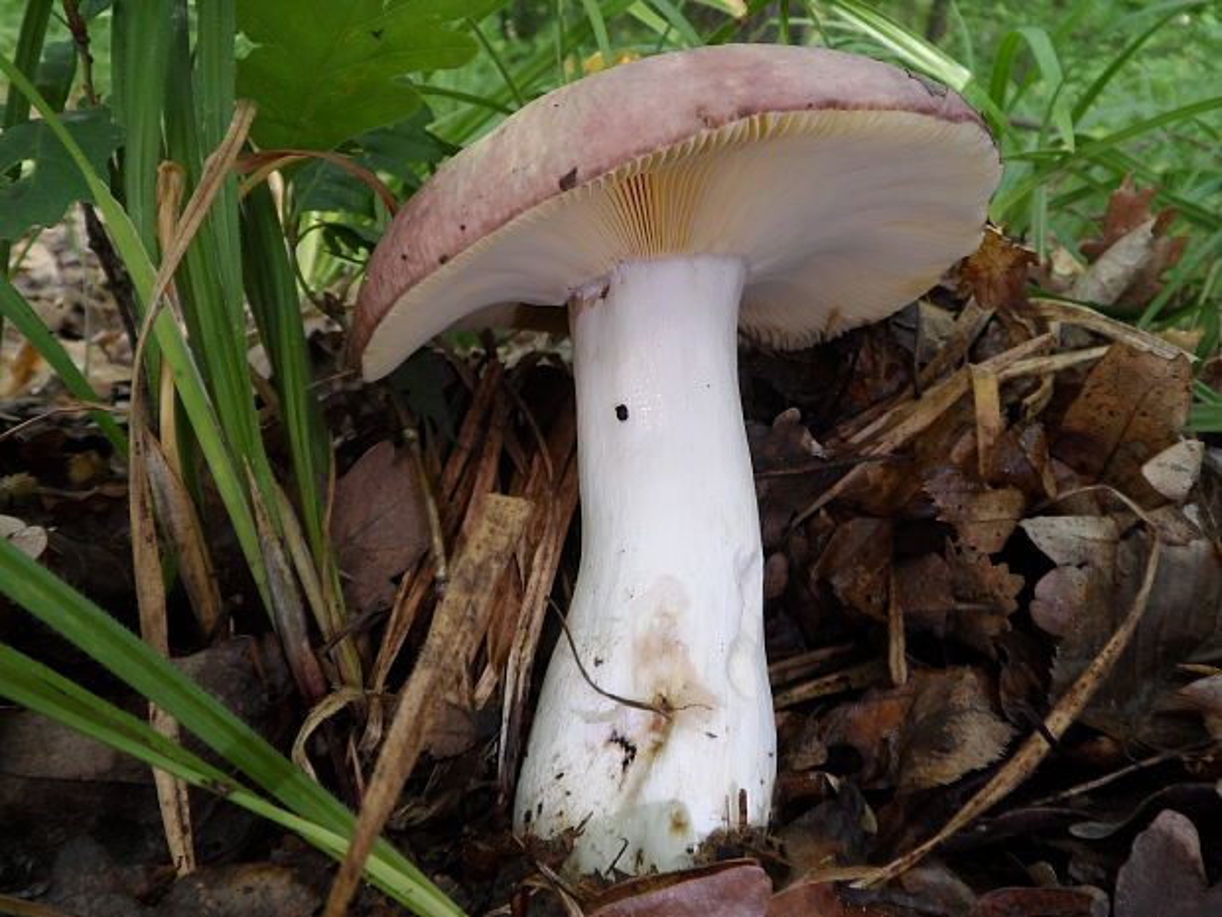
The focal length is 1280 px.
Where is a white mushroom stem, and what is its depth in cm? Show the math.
Pixel: (657, 582)
Edge pixels: (639, 872), (675, 257)
Apparent size = sqrt((675 - 639)^2 + (872 - 257)^2) = 616 px
True size ≈ 9.8 cm
Depth = focal length * true size / apparent size = 1280 * 9.8 / 616 = 20.4 cm
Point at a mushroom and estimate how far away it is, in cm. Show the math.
Pixel: (661, 377)
Edge pixels: (596, 868), (732, 46)
Apparent size = sqrt((732 - 596)^2 + (868 - 46)^2) = 833 px
True size ≈ 13.1 cm
Depth = focal length * true size / apparent size = 1280 * 13.1 / 833 = 20.1 cm
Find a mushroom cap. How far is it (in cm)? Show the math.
Pixel: (694, 188)
Edge pixels: (375, 253), (996, 152)
Apparent size = sqrt((996 - 375)^2 + (253 - 152)^2) = 629 px
True size ≈ 9.6 cm
Depth = focal length * true size / apparent size = 1280 * 9.6 / 629 = 19.5 cm
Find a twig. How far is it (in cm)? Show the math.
Pixel: (606, 693)
Edge pixels: (548, 606), (669, 718)
Apparent size = sqrt((669 - 548)^2 + (718 - 606)^2) = 165 px
True size ≈ 2.5 cm
Depth = focal length * true size / apparent size = 1280 * 2.5 / 165 = 19.4 cm
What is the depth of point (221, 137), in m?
0.198
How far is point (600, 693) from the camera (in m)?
0.199
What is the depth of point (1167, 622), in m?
0.203
